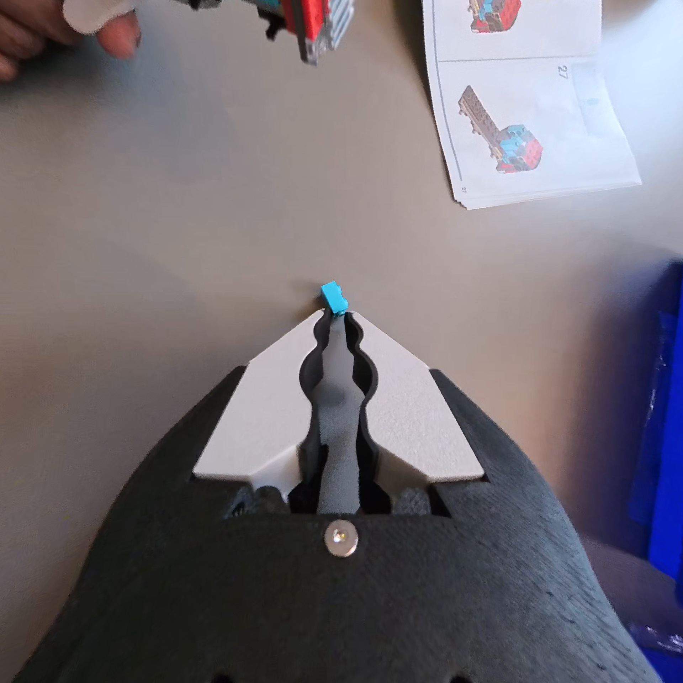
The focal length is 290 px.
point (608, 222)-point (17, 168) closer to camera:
Point (17, 168).
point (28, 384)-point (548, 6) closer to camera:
Point (28, 384).
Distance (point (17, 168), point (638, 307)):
363 millimeters.
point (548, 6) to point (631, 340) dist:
223 millimeters.
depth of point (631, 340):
172 millimeters.
